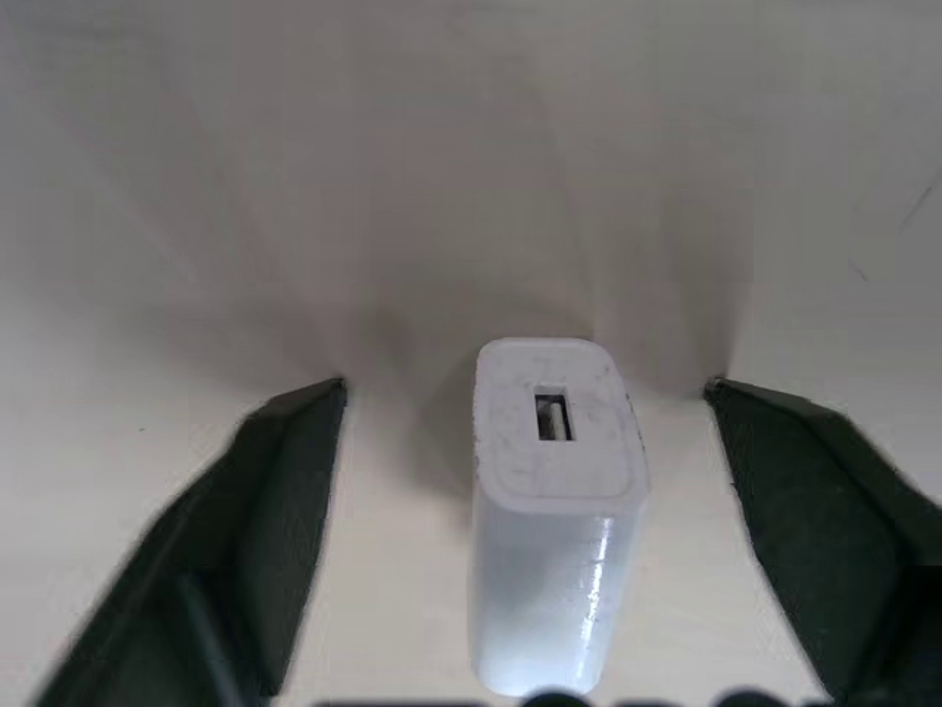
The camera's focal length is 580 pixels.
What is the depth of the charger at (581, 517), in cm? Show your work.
Physical size ~ 2.2 cm
Opposite edges: (473, 515), (640, 519)
Apparent size = sqrt((640 - 473)**2 + (519 - 515)**2) = 167 px
Distance = focal length * physical size / apparent size = 580 * 2.2 / 167 = 7.6 cm
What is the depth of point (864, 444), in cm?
7.0
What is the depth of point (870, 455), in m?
0.069
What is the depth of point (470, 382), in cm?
10.1
